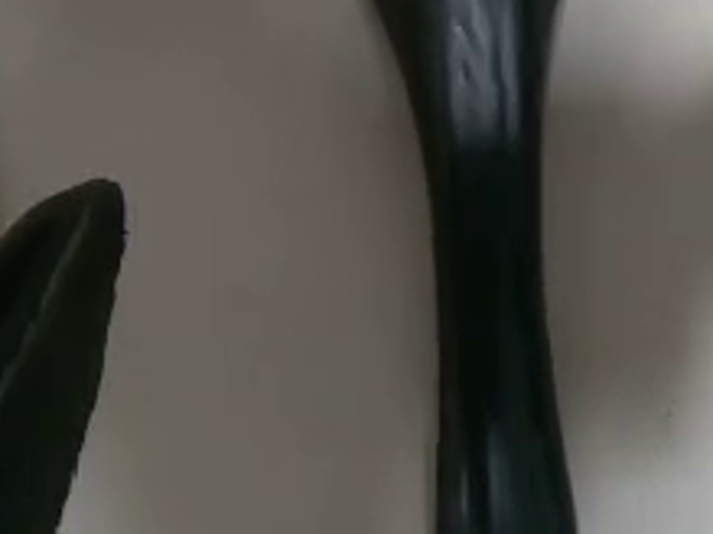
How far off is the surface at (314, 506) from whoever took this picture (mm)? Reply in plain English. Approximately 172 millimeters.
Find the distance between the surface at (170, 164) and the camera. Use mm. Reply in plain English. About 177 millimeters from the camera.
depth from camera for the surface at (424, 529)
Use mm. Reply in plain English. I'd estimate 171 millimeters.
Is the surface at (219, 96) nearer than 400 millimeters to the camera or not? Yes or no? Yes
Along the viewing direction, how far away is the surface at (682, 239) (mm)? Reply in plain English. It's 172 millimeters away.
